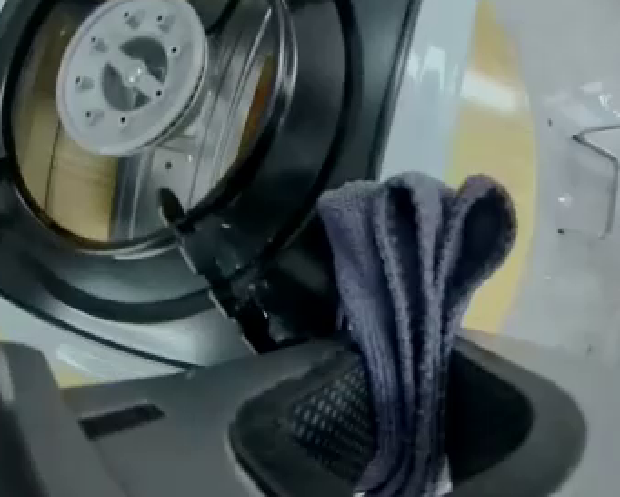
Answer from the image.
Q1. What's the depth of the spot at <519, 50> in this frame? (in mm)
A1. 726 mm.

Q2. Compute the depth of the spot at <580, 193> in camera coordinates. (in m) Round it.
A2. 0.86 m.

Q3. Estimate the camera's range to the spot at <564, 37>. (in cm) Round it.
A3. 67 cm.

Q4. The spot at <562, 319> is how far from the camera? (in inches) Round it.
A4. 41 in.

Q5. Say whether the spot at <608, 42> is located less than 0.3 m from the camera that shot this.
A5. No.

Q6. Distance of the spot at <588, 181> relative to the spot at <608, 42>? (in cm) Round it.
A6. 94 cm.

